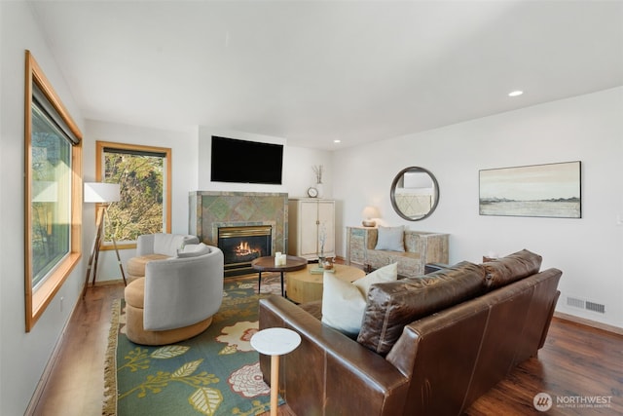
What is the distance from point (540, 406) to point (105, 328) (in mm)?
3758

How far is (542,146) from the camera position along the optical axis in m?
3.60

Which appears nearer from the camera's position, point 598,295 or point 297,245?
point 598,295

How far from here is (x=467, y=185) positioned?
4.40 meters

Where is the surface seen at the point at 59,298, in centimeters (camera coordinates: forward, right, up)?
(266, -231, -83)

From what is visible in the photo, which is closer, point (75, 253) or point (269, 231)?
point (75, 253)

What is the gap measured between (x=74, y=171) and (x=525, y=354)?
206 inches

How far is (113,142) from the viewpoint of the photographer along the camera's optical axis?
4586 mm

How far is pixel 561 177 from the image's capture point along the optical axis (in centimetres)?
345

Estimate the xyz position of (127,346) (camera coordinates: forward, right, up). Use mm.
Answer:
(2578, -1640, -1229)

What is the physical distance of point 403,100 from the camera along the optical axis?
3537 millimetres

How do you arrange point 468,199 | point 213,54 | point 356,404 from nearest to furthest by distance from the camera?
point 356,404, point 213,54, point 468,199

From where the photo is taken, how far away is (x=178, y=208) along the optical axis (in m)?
5.12

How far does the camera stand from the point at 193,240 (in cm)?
420

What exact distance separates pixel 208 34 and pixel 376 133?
3.66 meters

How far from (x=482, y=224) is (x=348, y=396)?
382 centimetres

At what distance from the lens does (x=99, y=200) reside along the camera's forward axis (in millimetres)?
3885

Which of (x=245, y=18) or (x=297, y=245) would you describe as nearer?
(x=245, y=18)

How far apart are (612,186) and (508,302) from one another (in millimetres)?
2671

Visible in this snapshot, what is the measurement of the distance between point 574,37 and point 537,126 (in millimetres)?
1725

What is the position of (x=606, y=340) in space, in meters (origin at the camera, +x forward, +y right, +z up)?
(2.82, 2.87, -1.29)

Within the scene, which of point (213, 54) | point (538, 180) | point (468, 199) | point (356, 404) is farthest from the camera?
point (468, 199)

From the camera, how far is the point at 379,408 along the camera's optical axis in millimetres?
1106
